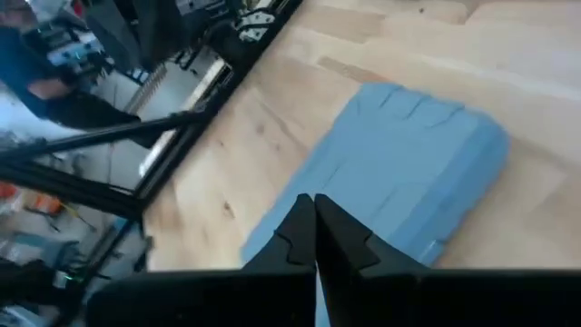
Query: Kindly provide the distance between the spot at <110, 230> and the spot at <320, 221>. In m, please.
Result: 0.638 m
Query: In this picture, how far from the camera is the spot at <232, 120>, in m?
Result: 0.495 m
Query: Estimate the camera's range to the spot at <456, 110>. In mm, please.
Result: 185 mm
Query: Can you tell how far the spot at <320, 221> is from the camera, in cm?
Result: 8.4 cm
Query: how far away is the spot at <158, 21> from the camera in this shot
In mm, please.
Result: 269 mm
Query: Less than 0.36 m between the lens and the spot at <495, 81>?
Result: yep
